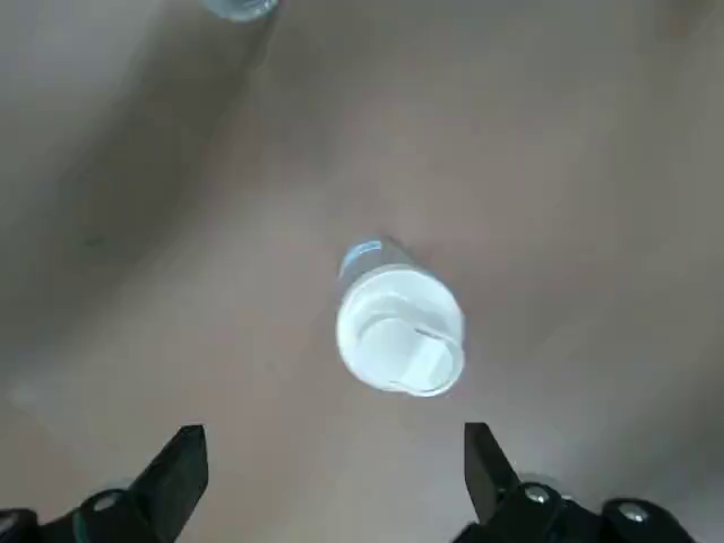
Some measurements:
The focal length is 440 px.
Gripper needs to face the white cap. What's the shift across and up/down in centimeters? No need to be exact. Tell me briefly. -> Roughly 2 centimetres right and 3 centimetres up.
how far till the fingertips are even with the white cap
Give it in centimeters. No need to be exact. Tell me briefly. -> 4 centimetres in the pointing direction.
